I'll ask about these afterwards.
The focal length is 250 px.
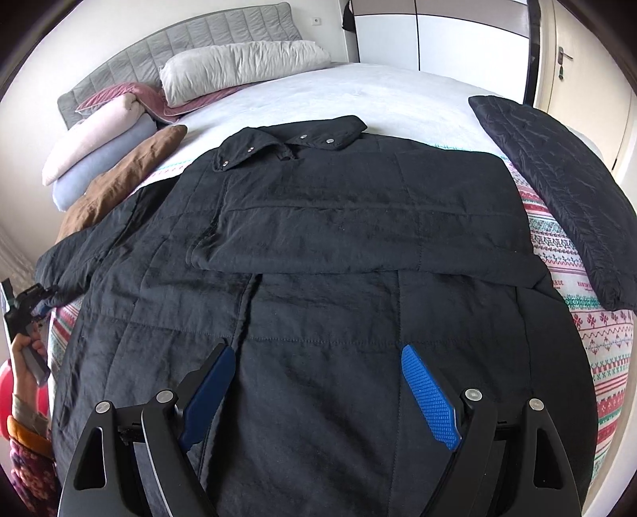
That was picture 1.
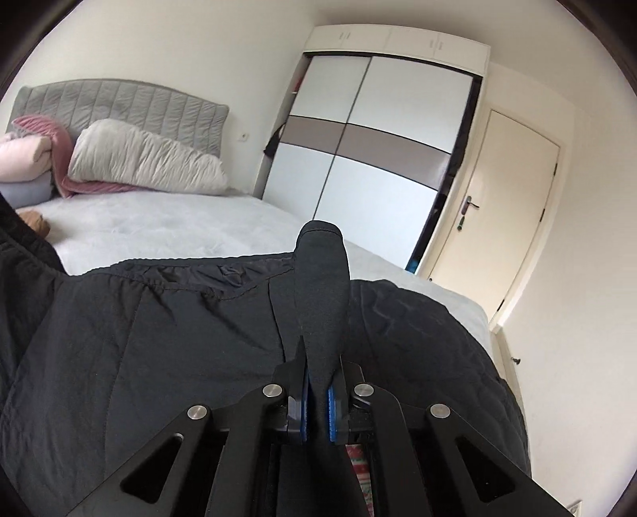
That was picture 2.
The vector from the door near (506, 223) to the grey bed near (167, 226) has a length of 235.3 centimeters.
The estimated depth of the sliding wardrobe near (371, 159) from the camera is 173.4 centimeters.
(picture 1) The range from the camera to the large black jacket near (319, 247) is 19.7 centimeters.
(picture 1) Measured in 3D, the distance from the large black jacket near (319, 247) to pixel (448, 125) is 46.1 centimeters.
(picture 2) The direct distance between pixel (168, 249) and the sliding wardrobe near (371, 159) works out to 166.1 centimeters.
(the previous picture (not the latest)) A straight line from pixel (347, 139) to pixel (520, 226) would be 25.6 centimeters long.
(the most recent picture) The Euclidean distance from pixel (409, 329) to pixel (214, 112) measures 199.5 centimeters.
